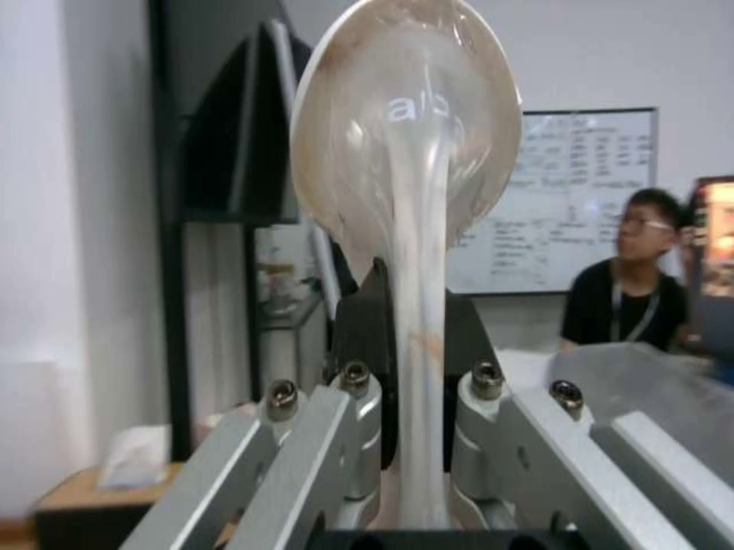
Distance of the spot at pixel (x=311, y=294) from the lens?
Depth: 234.4 centimetres.

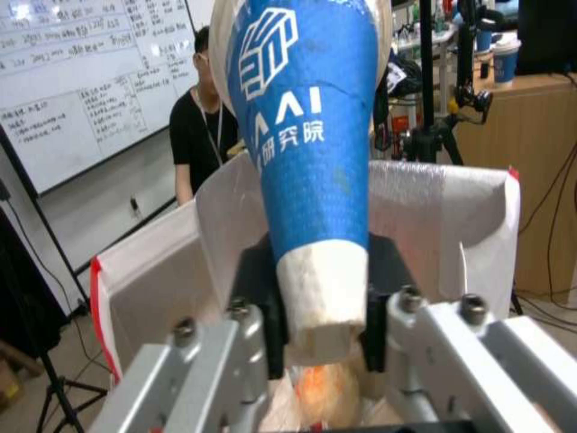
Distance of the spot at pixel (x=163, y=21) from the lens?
Depth: 240.3 centimetres.

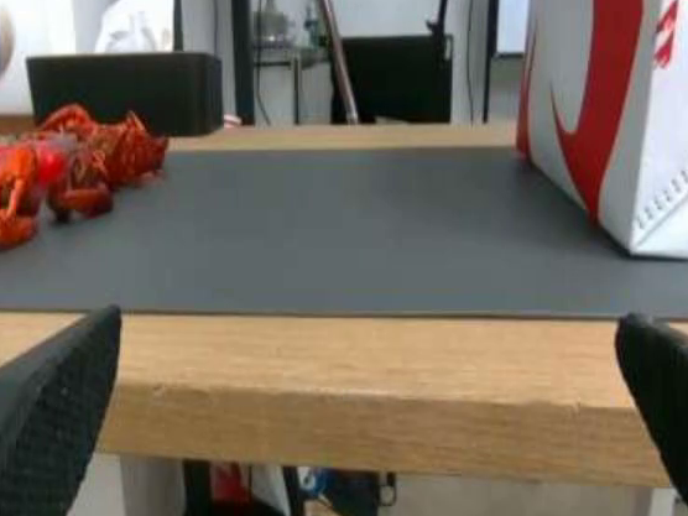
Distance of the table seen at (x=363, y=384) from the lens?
Depth: 18.9 centimetres.

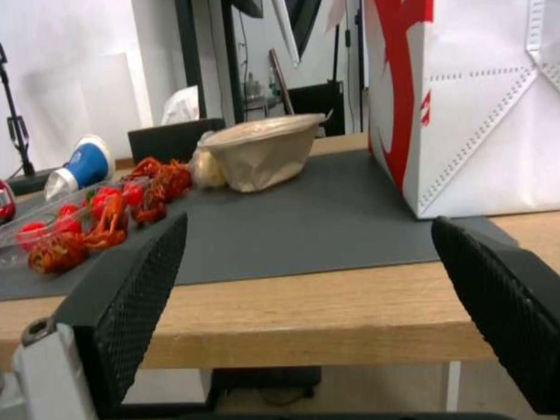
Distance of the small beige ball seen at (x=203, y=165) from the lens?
Depth: 49.1 centimetres.

